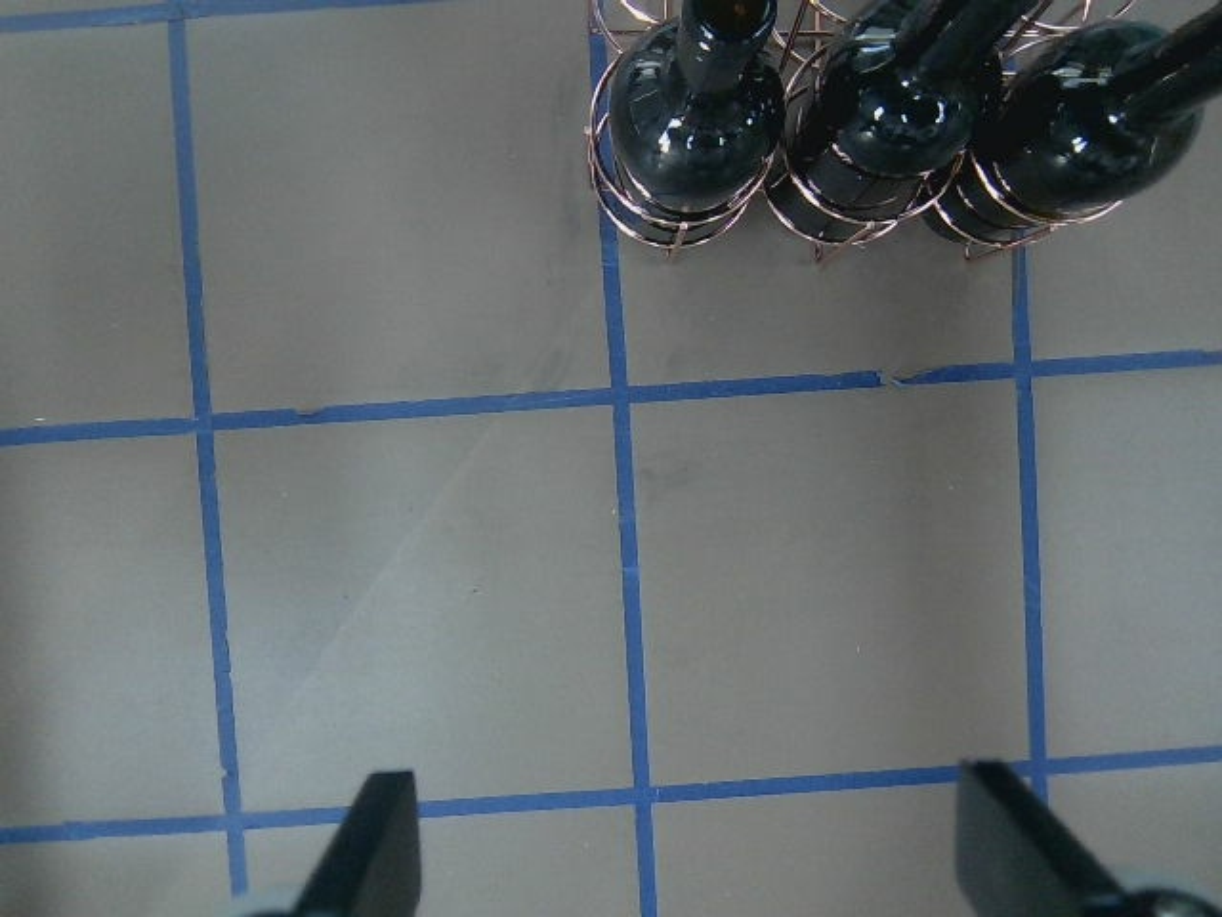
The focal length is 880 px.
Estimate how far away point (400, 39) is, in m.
0.510
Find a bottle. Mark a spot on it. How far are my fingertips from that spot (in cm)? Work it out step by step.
Where the fingertips would meet: at (682, 784), depth ≈ 16.0 cm
Bottle: at (892, 106), depth ≈ 33.7 cm
Forward = object depth − fingertip depth = 33.7 − 16.0 = 17.7 cm
Right of the fingertips ≈ 9.2 cm
Down from the fingertips ≈ -19.3 cm
Distance = √(forward² + right² + down²) = √(17.7² + 9.2² + (-19.3)²) = 27.8 cm
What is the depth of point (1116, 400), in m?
0.523
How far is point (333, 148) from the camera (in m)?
0.513
